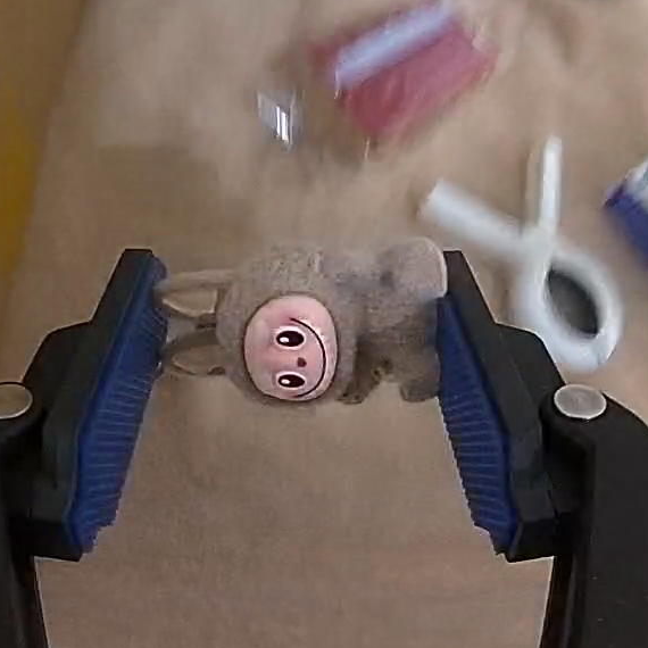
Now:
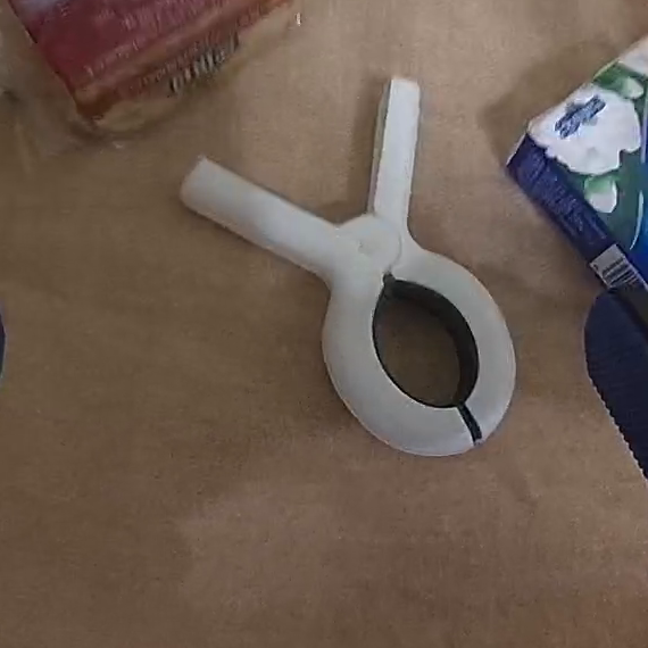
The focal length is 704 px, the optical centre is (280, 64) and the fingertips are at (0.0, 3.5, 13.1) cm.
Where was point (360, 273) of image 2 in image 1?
[535, 261]
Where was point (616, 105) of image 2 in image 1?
out of view
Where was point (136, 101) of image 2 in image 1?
[398, 145]
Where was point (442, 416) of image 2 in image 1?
[582, 350]
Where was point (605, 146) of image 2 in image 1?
out of view
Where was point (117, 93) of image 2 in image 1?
[390, 140]
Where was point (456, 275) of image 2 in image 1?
[586, 263]
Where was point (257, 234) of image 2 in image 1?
[472, 233]
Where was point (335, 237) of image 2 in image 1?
[520, 237]
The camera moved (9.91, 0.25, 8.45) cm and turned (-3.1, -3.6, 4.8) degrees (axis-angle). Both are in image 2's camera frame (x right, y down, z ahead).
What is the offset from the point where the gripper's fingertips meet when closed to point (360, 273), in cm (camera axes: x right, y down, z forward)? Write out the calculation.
Match in image 1: (535, 261)
Lens distortion: too large to triangulate
Depth by eye ≈ 16.1 cm
Right of the camera ≈ 1.9 cm
Down from the camera ≈ 5.0 cm
From the fingertips = (right, down, depth) − fingertips = (1.9, 5.0, 16.1) − (0.0, 3.5, 13.1) = (1.9, 1.5, 3.0) cm
Between the fingers? no
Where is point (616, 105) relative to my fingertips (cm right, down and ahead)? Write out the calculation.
Match in image 1: out of view, so can't triangulate
Depth by eye ≈ 17.1 cm
Right of the camera ≈ 8.9 cm
Down from the camera ≈ 1.1 cm
From the fingertips = (right, down, depth) − fingertips = (8.9, 1.1, 17.1) − (0.0, 3.5, 13.1) = (8.9, -2.4, 4.0) cm
Between the fingers? no
